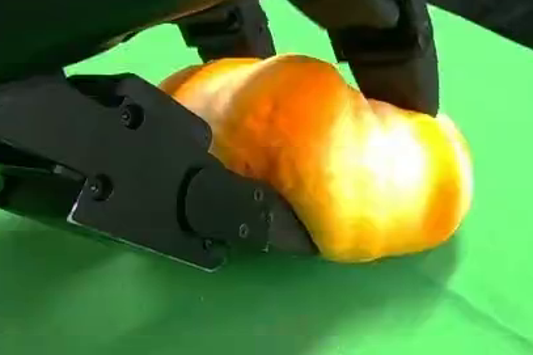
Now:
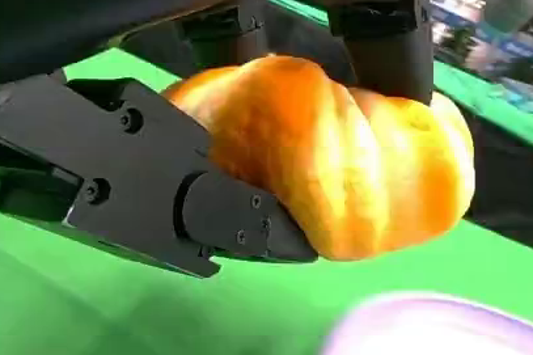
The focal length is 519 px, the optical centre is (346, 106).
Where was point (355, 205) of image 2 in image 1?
moved
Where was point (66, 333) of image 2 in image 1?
[387, 287]
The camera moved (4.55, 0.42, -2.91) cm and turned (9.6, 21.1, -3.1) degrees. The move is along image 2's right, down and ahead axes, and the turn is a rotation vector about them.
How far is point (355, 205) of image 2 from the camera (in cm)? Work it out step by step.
Same point in image 1: it moved, so can't triangulate
Estimated depth ≈ 12.3 cm
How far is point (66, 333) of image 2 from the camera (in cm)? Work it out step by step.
Same point in image 1: (387, 287)
Lens distortion: small
Without the rotation = (387, 287) rotated by (-9.6, -21.1, 3.1) degrees = (172, 400)
Shift in x = 172 - 66 = 106 px
Pixels from centre = 172 - 346 = -174 px
Depth = (focal length * move right - pixels from centre * move ahead) / shift = (519 * 4.55 - (-174) * (-2.91)) / 106 = (2361.45 - 506.34) / 106 = 1855.11 / 106 = 17.5 cm
